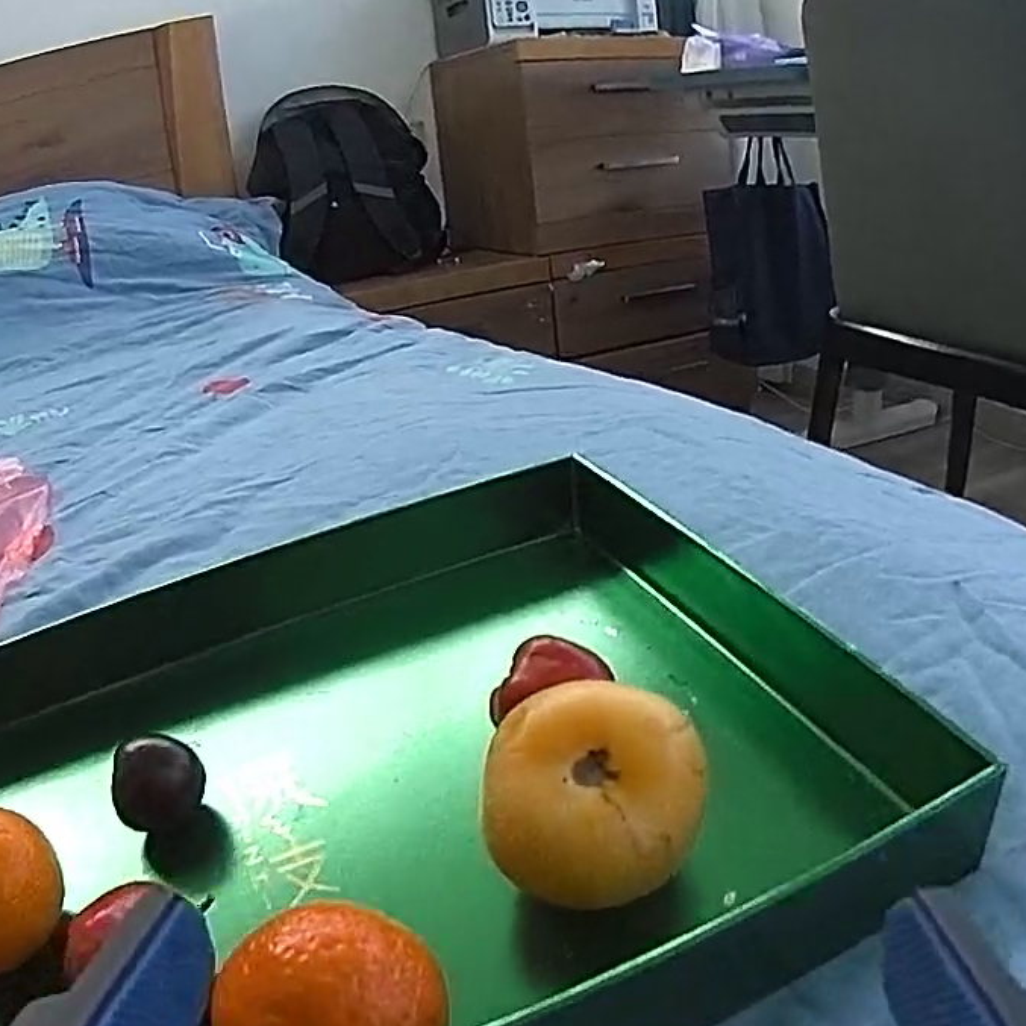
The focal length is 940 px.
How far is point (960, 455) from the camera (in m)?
1.458
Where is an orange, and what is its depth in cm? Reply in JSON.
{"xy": [332, 997], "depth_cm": 15.6}
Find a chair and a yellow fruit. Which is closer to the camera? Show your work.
Chair: at (999, 202), depth ~ 80.6 cm
Yellow fruit: at (593, 793), depth ~ 19.6 cm
Compare the depths: 19.6 < 80.6
Closer to the camera: yellow fruit
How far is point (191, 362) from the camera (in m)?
0.810
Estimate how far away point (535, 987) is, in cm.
19.4
